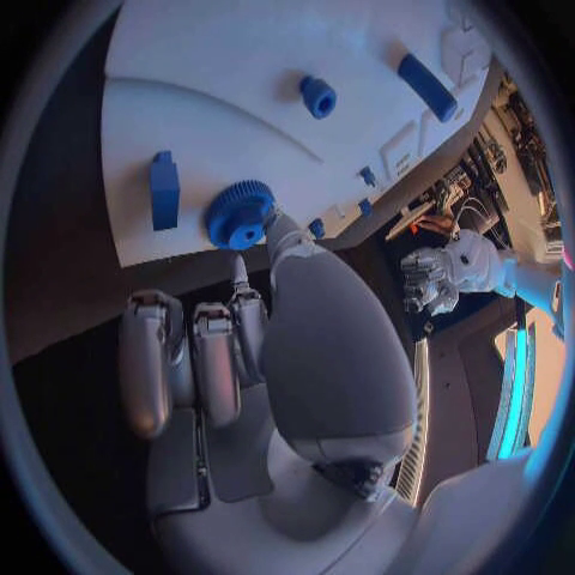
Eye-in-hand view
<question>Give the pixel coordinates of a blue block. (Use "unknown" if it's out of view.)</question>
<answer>[164, 188]</answer>
